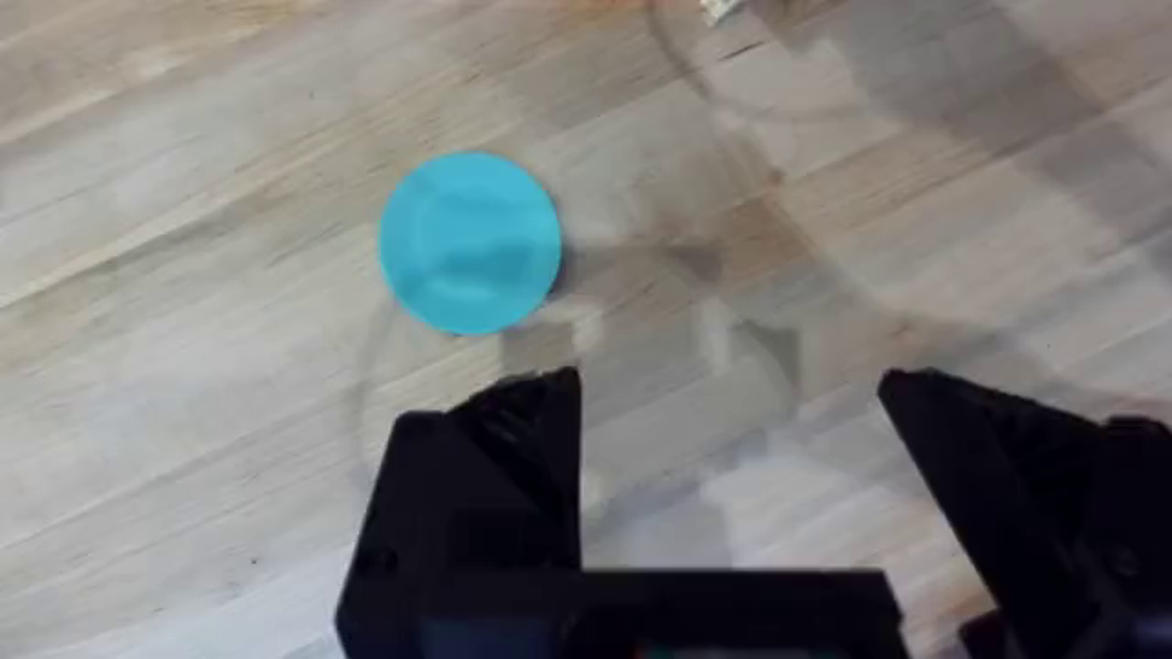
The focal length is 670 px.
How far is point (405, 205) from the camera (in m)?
0.42
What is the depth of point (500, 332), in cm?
42.9
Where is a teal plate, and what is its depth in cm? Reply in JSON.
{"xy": [469, 240], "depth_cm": 42.3}
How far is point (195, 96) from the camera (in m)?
0.42
